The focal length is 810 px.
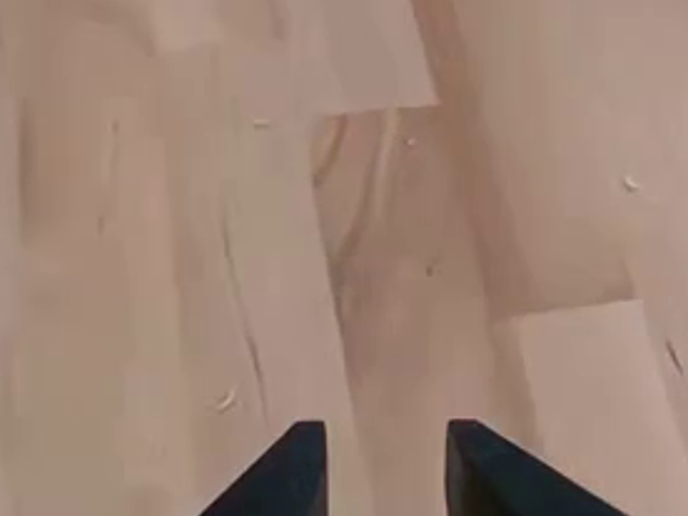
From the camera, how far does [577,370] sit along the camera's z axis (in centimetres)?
23.8

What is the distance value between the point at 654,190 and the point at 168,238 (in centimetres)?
15.7

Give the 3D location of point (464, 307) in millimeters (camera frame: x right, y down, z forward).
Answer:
(36, 15, 245)

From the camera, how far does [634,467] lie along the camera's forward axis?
0.226 metres

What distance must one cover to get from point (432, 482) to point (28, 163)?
0.159 meters

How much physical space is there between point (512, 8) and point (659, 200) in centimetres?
8.9

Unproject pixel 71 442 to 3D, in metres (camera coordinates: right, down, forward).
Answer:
(-0.075, 0.051, 0.218)

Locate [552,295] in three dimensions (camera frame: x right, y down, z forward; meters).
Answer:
(0.063, 0.012, 0.249)

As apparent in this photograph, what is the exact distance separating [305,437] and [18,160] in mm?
194

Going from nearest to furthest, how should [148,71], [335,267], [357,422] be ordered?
[357,422] → [335,267] → [148,71]

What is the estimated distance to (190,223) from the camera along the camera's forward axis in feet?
0.825

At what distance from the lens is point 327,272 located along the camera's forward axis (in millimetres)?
247

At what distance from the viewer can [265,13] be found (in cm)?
29.2

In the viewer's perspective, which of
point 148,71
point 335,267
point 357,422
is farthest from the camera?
point 148,71

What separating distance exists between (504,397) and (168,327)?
10.0cm

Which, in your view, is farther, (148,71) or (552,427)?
(148,71)

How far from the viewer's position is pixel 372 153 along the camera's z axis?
0.268m

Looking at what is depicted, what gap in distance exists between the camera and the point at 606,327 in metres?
0.245

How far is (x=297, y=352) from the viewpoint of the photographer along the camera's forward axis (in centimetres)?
23.4

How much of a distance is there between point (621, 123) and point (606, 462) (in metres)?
0.118

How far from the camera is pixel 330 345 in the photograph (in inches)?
9.29

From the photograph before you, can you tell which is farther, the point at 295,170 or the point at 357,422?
the point at 295,170
